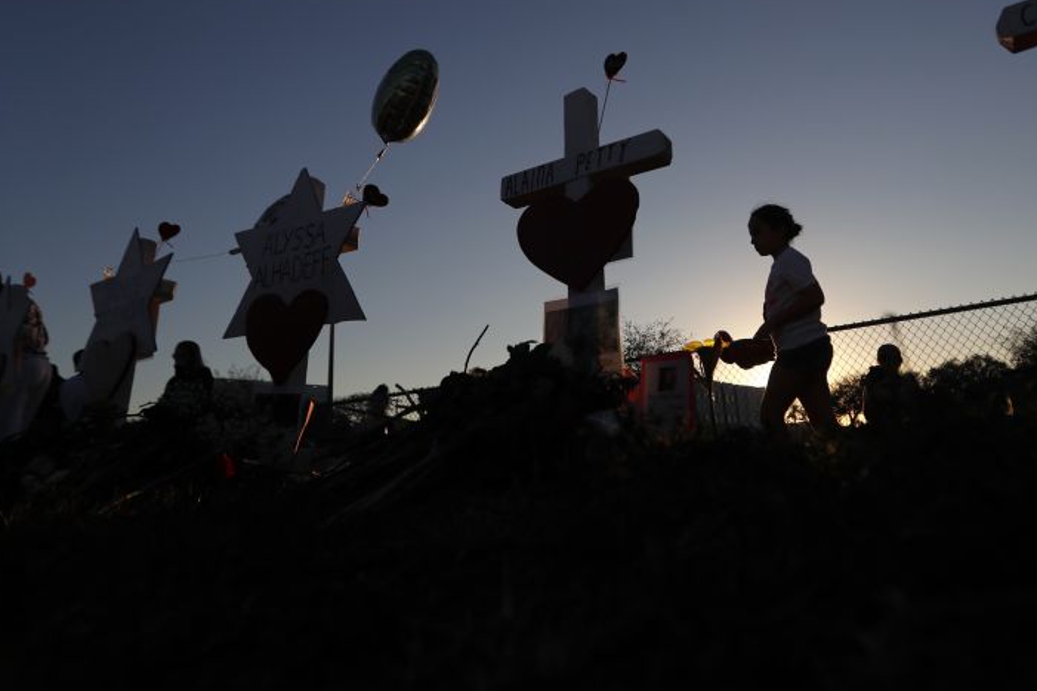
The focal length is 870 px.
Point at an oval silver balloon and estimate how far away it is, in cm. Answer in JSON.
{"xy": [406, 96], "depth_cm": 380.2}
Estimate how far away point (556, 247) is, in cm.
240.3
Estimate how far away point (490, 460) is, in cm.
144.6
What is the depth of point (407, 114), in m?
3.811
